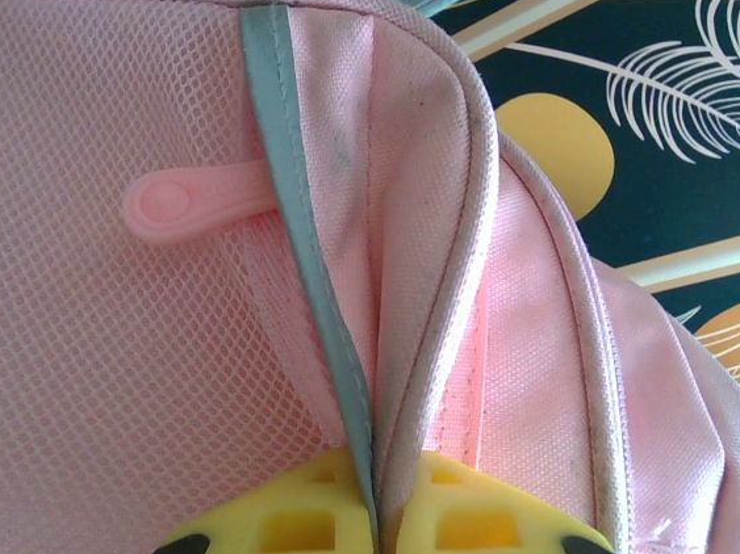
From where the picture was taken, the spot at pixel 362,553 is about 0.060 m away.
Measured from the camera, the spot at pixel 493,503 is 0.071 m away.
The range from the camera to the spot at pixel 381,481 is 0.078 m.
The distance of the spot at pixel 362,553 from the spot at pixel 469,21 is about 0.719 m.
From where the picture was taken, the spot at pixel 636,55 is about 0.603 m away.
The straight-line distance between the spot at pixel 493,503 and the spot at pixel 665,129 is 0.660 m.
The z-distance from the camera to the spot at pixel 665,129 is 0.606 m.
